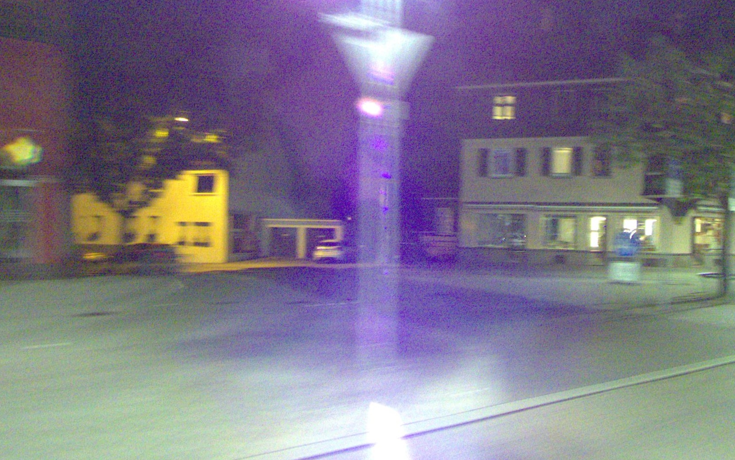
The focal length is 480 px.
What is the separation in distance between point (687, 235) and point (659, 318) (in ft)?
63.7

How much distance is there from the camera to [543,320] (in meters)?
8.42

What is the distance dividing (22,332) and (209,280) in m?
6.95

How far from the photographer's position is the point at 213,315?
8.76 m

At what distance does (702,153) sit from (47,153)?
55.5 ft

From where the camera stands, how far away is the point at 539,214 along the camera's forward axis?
84.8 ft

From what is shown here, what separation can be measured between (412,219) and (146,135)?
752 inches

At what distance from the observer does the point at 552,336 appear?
7076mm

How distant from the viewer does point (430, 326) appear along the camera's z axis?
25.9ft

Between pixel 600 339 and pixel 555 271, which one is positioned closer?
pixel 600 339

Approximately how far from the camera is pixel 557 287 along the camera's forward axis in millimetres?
13855

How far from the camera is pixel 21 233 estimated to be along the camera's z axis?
15660mm

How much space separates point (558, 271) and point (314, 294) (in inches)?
444

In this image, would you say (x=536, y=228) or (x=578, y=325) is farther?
(x=536, y=228)

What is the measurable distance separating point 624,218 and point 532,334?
25103 mm

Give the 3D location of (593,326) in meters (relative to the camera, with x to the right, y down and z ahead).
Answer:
(3.78, 1.54, 7.89)

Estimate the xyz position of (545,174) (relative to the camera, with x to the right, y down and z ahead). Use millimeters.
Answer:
(9613, -2883, 25744)

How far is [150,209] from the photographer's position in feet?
108

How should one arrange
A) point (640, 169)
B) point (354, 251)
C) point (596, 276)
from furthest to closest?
point (354, 251), point (640, 169), point (596, 276)

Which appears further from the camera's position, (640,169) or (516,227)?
(516,227)

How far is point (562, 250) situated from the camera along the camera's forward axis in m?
25.5

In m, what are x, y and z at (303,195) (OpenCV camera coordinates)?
(-8.47, -4.47, 64.95)

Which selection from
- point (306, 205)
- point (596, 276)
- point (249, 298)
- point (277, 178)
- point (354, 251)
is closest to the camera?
point (249, 298)
